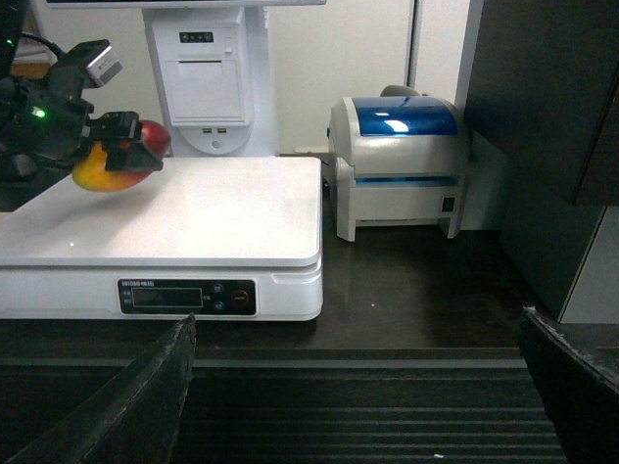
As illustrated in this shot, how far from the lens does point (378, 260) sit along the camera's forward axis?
519 millimetres

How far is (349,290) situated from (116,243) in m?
0.26

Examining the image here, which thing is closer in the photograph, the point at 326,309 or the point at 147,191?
the point at 326,309

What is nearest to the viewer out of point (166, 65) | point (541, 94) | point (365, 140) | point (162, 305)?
point (541, 94)

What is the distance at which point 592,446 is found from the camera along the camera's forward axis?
0.07m

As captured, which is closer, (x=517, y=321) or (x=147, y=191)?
(x=517, y=321)

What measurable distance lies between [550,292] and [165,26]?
0.60 m

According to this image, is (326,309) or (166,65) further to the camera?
(166,65)

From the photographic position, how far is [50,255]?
1.225 ft

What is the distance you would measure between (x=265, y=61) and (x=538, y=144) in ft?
1.42

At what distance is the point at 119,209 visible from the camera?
45.4 centimetres

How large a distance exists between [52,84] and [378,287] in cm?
38.7

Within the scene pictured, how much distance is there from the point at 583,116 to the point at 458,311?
229mm

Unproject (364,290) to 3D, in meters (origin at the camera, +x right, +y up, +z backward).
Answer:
(0.066, -0.069, -0.465)

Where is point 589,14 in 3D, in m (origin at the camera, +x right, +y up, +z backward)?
(0.194, 0.151, -0.273)

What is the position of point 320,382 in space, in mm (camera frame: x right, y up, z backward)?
(12, -155, -403)

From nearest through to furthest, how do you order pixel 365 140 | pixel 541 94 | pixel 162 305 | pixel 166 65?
pixel 541 94
pixel 162 305
pixel 365 140
pixel 166 65

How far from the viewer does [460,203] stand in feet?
1.75

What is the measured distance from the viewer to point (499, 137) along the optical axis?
42.3 centimetres

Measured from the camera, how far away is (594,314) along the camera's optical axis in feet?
1.30

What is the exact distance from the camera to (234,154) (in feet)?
2.25

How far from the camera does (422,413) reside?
42.4cm

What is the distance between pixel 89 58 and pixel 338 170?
0.29 meters
